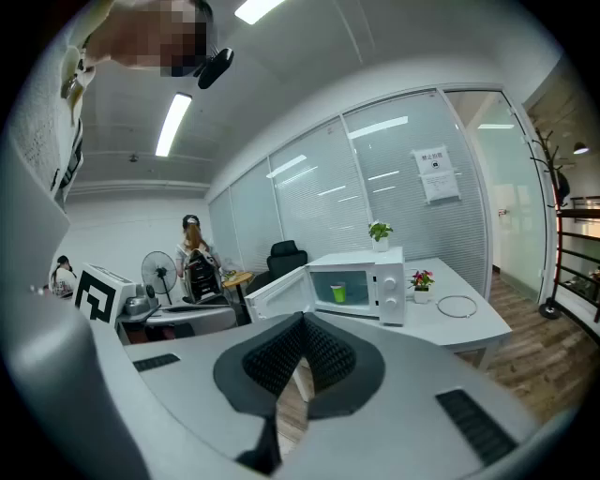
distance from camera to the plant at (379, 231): 58.8 centimetres.
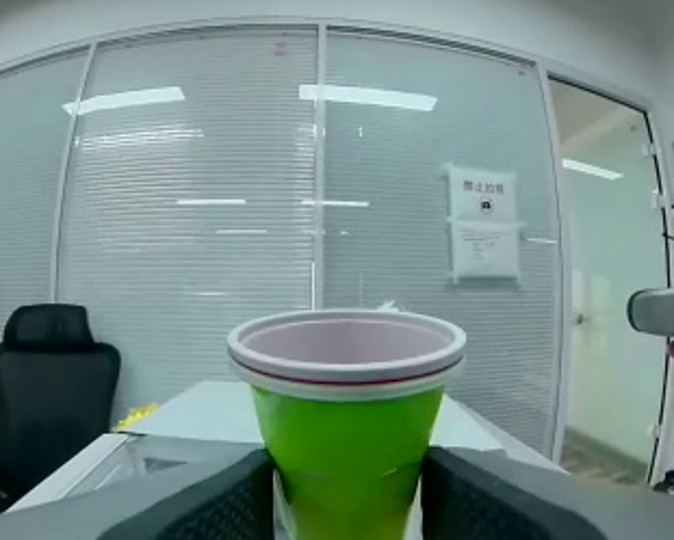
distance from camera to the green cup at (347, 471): 7.4 centimetres.
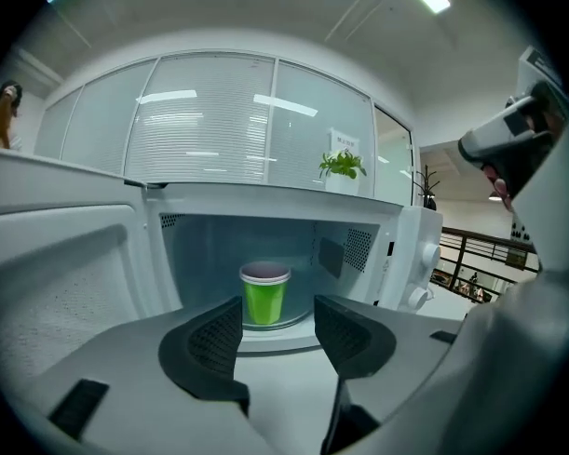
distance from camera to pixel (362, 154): 122.1 centimetres.
